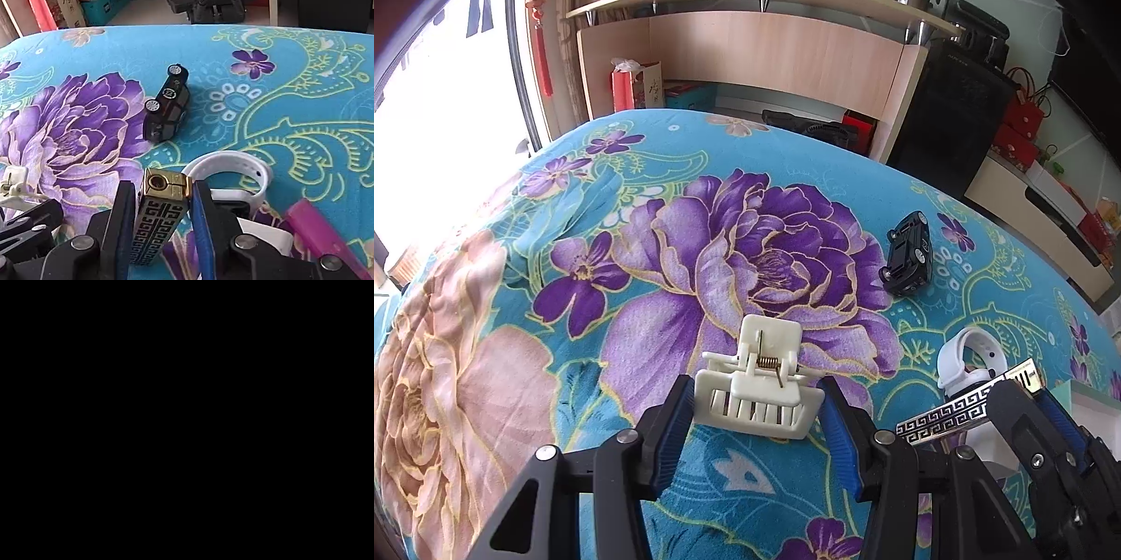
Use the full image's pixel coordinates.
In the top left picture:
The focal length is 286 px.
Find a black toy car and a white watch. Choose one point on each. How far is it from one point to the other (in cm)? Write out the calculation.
Black toy car: pixel (168, 108), depth ≈ 22.0 cm
White watch: pixel (231, 173), depth ≈ 19.5 cm
Difference in the image plane ≈ 6.4 cm
Depth difference = 22.0 − 19.5 = 2.5 cm
Distance = √(difference in the image plane² + depth difference²) = √(6.4² + 2.5²) = 6.9 cm
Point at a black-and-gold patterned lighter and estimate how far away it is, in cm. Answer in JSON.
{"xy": [158, 215], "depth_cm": 11.5}
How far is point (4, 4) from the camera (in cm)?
121.8
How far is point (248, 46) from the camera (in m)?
0.286
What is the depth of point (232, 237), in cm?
7.7
